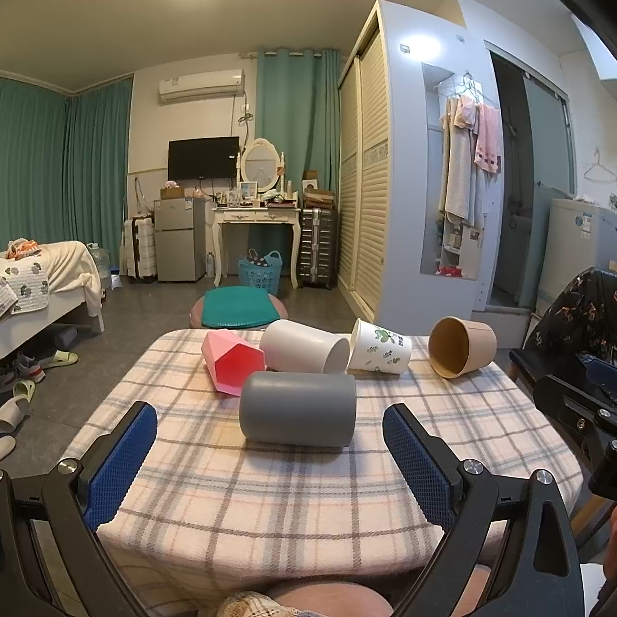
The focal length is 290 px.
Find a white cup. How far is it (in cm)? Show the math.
Pixel: (304, 345)
Opposite edges: (259, 344), (351, 349)
Size in the image = √((351 - 259)² + (349 - 344)²) = 92 px
Physical size ≈ 11.6 cm
Distance = focal length × physical size / size in the image = 290 × 11.6 / 92 = 36.6 cm
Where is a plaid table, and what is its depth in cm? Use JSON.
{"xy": [280, 498], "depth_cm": 21.1}
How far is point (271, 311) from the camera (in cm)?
72.6
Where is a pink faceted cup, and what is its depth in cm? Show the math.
Pixel: (232, 361)
Opposite edges: (214, 387), (243, 339)
Size in the image = √((243 - 214)² + (387 - 339)²) = 56 px
Physical size ≈ 6.5 cm
Distance = focal length × physical size / size in the image = 290 × 6.5 / 56 = 33.7 cm
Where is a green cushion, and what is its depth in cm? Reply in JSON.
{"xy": [238, 308], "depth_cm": 74.4}
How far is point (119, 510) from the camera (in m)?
0.183
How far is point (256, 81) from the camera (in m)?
2.167
